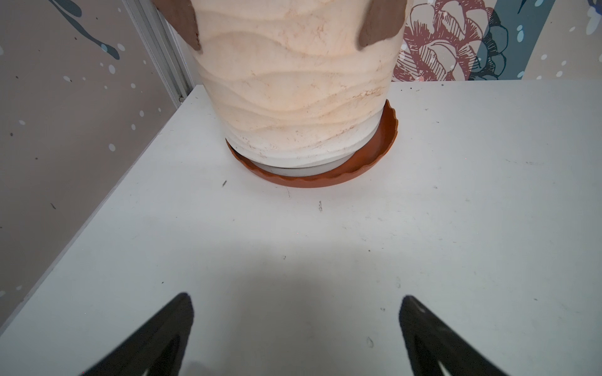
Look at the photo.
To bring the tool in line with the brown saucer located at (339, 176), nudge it right.
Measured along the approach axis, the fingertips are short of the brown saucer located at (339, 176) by 12.5 centimetres.
